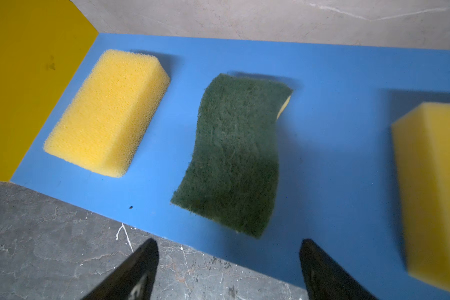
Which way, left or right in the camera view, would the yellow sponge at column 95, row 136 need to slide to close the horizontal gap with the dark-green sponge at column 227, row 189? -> Right
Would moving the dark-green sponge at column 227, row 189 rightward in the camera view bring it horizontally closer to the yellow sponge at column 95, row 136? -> No
